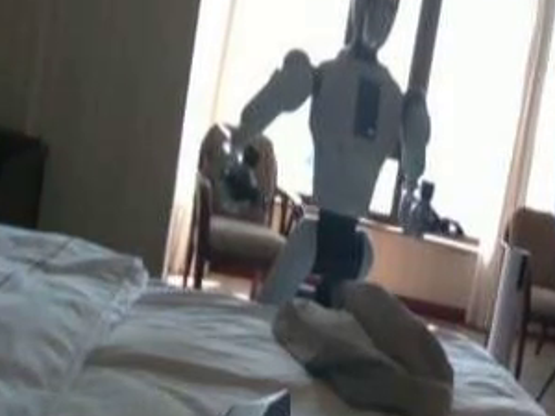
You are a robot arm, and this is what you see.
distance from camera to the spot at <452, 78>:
477 centimeters
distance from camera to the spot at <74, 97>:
335 centimeters
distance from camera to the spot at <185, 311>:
153 centimeters
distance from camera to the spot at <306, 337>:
145 centimeters
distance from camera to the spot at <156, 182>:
344 centimeters
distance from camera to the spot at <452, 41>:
476 centimeters
